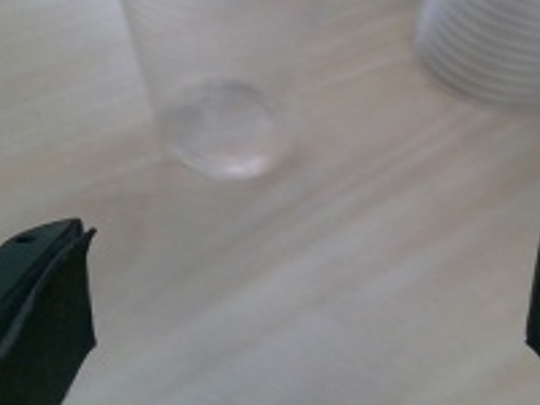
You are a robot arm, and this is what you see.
> Which is closest to the camera between the point at column 198, row 22 and the point at column 449, row 328?
The point at column 198, row 22
> depth of the cup at column 222, row 39
(Unit: millimeters)
Roughly 153 millimetres
> Tell me the distance between the camera and the point at column 176, row 400. (Unit: millimeters)
Roughly 159 millimetres
> Tell me if the point at column 236, row 317 is farther away than the point at column 433, row 101.
No
> Any idea how far the cup at column 222, row 39 is from the point at column 449, row 328? (Unit: millimeters)
Roughly 107 millimetres
> What is the direct line distance between the point at column 176, row 400 and the point at column 195, row 271? (Unit: millimeters)
Roughly 40 millimetres
> Depth estimate for the point at column 306, row 400, please. (Unit: millimeters)
Roughly 162 millimetres
